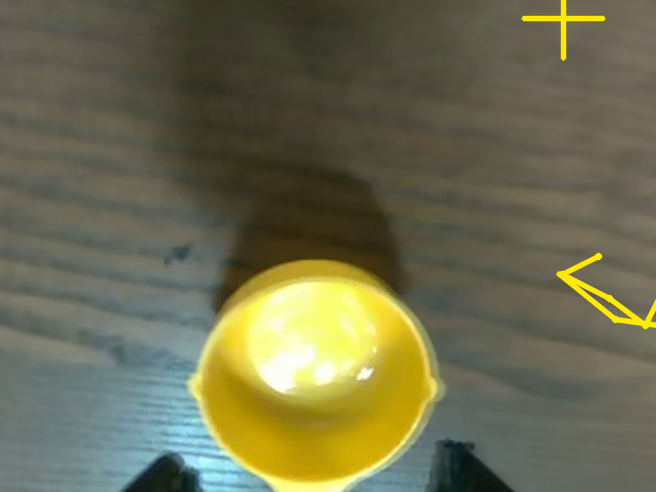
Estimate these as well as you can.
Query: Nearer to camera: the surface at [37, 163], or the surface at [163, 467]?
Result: The surface at [163, 467].
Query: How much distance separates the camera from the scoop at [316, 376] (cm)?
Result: Approx. 19.0 centimetres.
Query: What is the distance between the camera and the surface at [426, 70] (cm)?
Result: Approx. 18.8 centimetres.
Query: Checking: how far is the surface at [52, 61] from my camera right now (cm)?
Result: Approx. 17.7 centimetres.
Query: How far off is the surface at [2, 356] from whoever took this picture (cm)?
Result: Approx. 18.4 centimetres.
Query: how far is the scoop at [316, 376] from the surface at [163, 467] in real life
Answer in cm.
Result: Approx. 10.9 centimetres.
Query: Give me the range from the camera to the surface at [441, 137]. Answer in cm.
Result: Approx. 19.1 centimetres.
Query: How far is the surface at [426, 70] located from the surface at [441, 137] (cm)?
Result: Approx. 2.1 centimetres.
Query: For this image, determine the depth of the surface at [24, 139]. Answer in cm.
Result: Approx. 17.8 centimetres.
